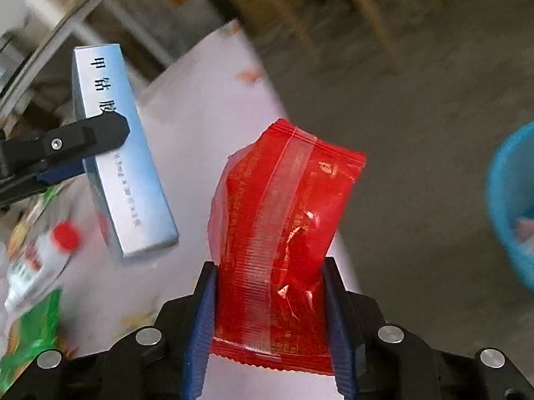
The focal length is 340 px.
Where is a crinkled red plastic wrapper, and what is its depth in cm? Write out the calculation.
Location: (283, 190)
Opposite edges: (208, 233), (326, 251)
Apparent span = √((326 − 208)² + (251 − 233)²) = 119 px
Real span ≈ 4.4 cm
Distance = focal length × real span / apparent span = 340 × 4.4 / 119 = 12.6 cm
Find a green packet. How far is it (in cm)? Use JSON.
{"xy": [34, 333], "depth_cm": 28.9}
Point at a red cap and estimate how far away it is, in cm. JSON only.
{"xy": [64, 235], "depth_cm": 37.0}
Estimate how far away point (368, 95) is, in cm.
90.9
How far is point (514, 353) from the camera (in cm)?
41.5
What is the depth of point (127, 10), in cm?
134.2
